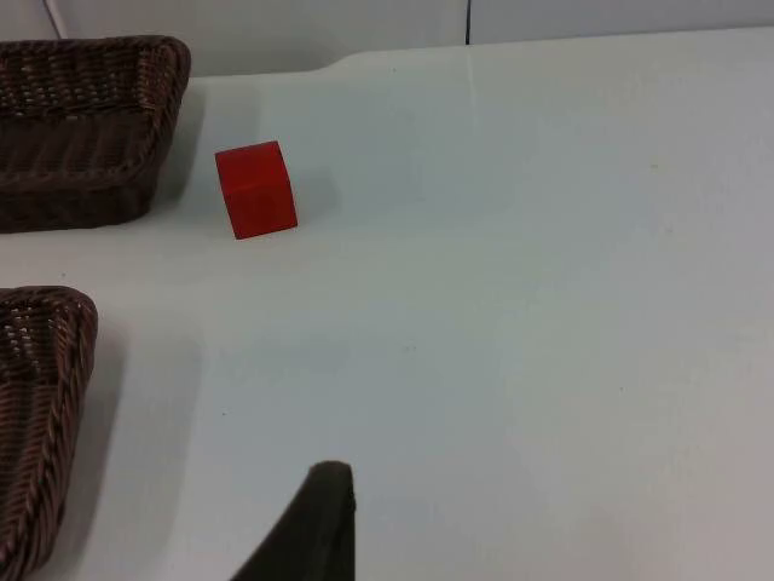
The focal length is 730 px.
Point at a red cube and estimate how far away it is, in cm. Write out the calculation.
Position in the image: (254, 174)
Edge pixels: (247, 147), (265, 232)
Size in pixels = sqrt((265 - 247)^2 + (232 - 147)^2) = 87 px
Physical size: about 6.5 cm
Distance from the camera = focal length * physical size / size in pixels = 730 * 6.5 / 87 = 54.5 cm
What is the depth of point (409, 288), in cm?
52.6
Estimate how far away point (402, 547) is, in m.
0.402
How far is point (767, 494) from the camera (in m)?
0.411
